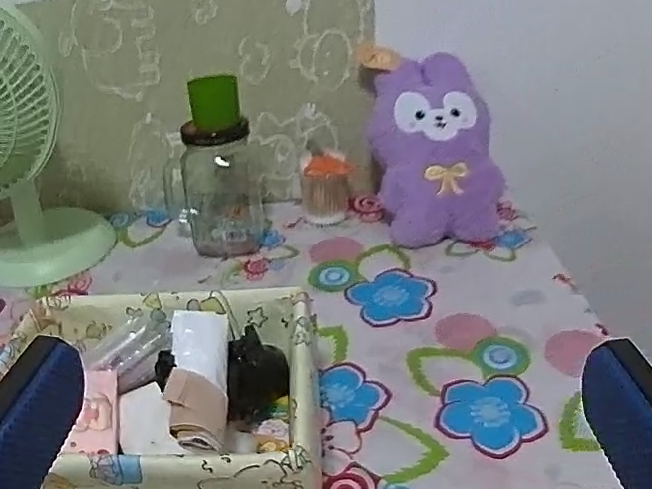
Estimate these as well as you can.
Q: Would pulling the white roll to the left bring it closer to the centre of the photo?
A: No.
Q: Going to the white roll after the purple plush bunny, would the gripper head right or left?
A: Left.
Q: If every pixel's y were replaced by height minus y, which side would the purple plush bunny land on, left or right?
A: Right.
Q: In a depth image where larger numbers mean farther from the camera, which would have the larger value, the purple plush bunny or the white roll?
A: The purple plush bunny.
